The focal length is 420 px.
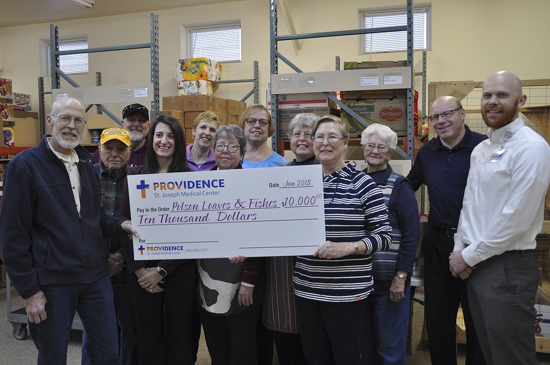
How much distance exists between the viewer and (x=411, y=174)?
2.53m

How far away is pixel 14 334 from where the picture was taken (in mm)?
3520

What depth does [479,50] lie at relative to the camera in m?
5.89

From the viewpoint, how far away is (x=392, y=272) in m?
2.15

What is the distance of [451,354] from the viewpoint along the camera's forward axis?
233 centimetres

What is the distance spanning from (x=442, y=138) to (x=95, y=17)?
736cm

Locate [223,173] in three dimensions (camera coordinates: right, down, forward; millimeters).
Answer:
(-240, -43, 1949)

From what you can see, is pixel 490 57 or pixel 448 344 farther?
pixel 490 57

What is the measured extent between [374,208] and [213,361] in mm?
1171

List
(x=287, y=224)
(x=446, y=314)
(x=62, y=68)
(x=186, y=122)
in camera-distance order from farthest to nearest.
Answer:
(x=62, y=68)
(x=186, y=122)
(x=446, y=314)
(x=287, y=224)

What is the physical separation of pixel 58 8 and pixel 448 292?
7.72m

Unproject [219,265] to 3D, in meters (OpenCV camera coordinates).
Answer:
(-0.28, 0.42, 2.09)

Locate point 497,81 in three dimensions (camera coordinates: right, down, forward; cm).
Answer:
(103, -47, 192)

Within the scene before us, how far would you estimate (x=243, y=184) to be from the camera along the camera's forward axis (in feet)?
6.36

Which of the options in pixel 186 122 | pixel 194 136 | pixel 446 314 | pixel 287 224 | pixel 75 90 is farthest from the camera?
pixel 186 122

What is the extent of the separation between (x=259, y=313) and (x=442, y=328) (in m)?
1.05

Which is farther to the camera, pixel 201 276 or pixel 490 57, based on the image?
pixel 490 57

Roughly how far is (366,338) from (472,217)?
33.3 inches

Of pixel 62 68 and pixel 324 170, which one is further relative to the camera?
pixel 62 68

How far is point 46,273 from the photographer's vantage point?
1.80m

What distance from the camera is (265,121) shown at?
8.69ft

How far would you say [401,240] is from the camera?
2.17 metres

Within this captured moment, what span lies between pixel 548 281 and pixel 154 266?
393 centimetres
